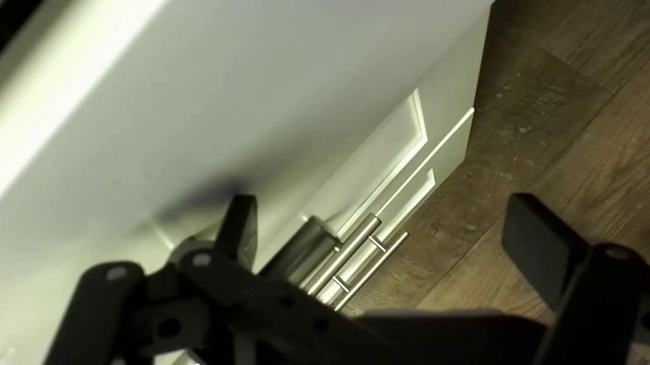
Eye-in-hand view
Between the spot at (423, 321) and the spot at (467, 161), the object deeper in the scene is the spot at (467, 161).
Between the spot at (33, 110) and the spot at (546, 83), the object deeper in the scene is the spot at (546, 83).
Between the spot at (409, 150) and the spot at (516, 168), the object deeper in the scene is the spot at (516, 168).
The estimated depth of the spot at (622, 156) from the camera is 851 mm.
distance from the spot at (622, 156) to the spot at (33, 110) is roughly 962 mm
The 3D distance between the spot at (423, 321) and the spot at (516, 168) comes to 867 mm.
